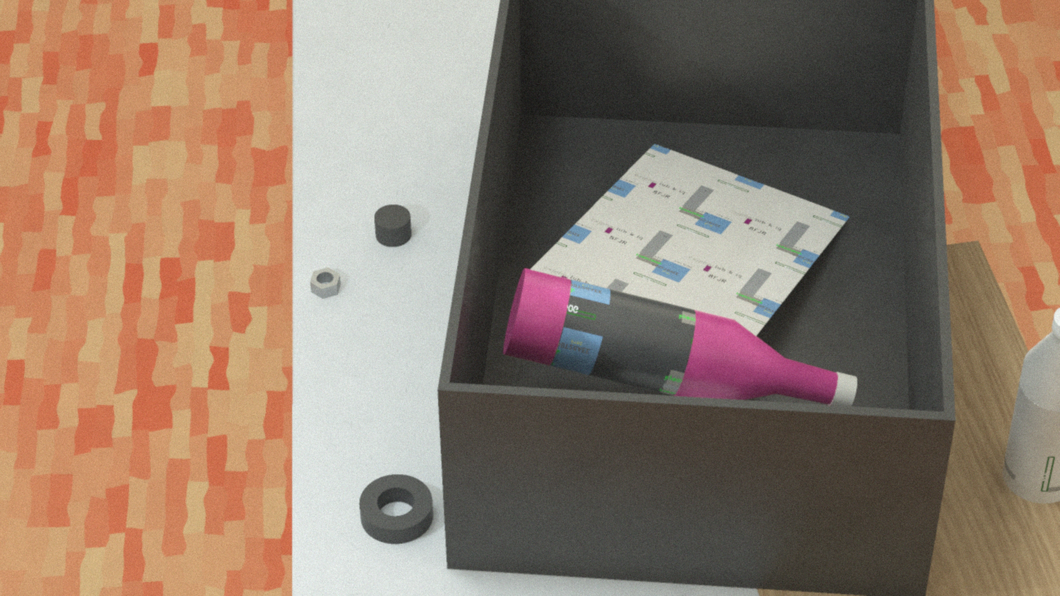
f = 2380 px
<question>Please report the distance between the lens and the nut. Roughly is fine.</question>
<answer>The camera is 2.3 m from the nut.</answer>
<question>The roll of tape at <396, 524> less wide than 0.1 m? Yes or no?</question>
<answer>yes</answer>
